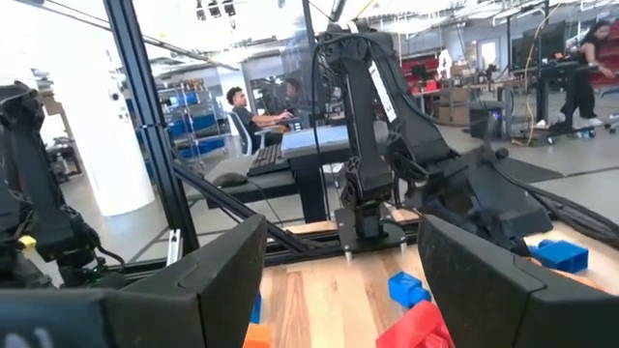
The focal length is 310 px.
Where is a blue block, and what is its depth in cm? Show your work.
Location: (407, 291)
Edge pixels: (395, 300), (421, 281)
Span in the image = √((421 - 395)² + (300 - 281)²) = 32 px
Physical span ≈ 4.8 cm
Depth = focal length × physical span / span in the image = 310 × 4.8 / 32 = 46.5 cm
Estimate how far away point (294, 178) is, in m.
1.019
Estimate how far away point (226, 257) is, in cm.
7.2
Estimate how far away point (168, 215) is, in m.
0.594
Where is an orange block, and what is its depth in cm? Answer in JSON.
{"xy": [258, 333], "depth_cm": 40.8}
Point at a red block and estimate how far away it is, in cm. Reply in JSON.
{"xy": [418, 332], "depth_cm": 35.8}
